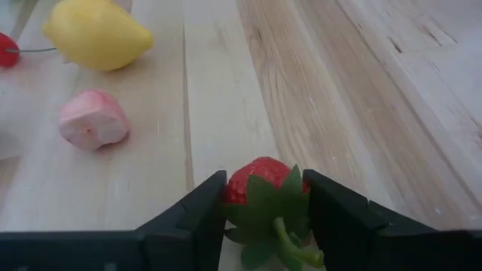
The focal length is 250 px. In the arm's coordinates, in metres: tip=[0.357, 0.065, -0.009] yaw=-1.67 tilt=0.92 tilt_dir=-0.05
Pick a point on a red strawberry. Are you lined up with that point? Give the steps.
Red strawberry: at (259, 177)
Where the gripper would land if lowered vertically: (266, 178)
Error right in the picture ~ -0.003 m
Error up in the picture ~ -0.009 m
Picture right, in the arm's axes = (cos(yaw), sin(yaw)) = (cos(-1.67), sin(-1.67)) = (-0.099, -0.995)
Picture up, in the arm's axes = (-sin(yaw), cos(yaw)) = (0.995, -0.099)
Move = error right * picture right + error up * picture up = -0.003 * (-0.099, -0.995) + (-0.009) * (0.995, -0.099) = (-0.009, 0.004) m
Goal = tip + move = (0.357, 0.065) + (-0.009, 0.004) = (0.348, 0.069) m
Length of the move = sqrt((-0.009)**2 + 0.004**2) = 0.010 m
Lined up (within 0.02 m)? 0.010 < 0.02, so yes
